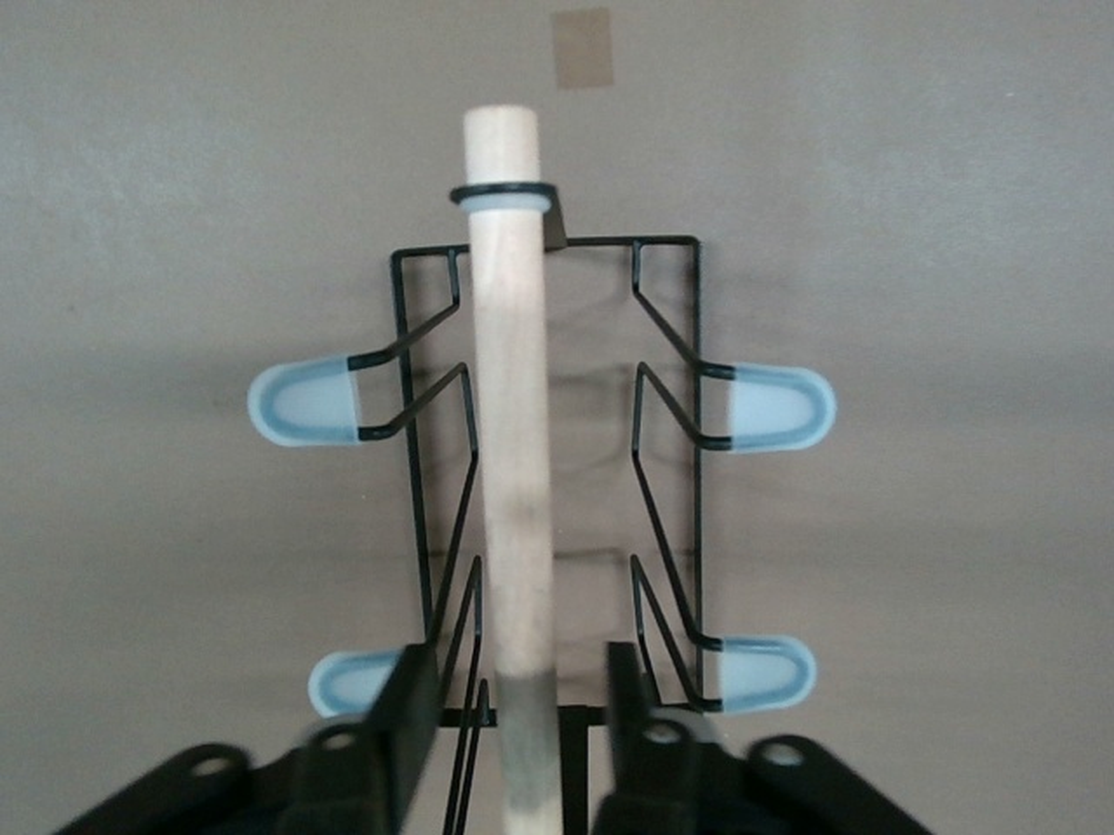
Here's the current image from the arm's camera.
Prompt: Does the blue-tipped pegs come after or before the image centre in a left-to-right scan?
Response: after

Prompt: Tapping the blue-tipped pegs on its right edge sends it which way, away from the centre or toward the centre of the image?
Response: toward the centre

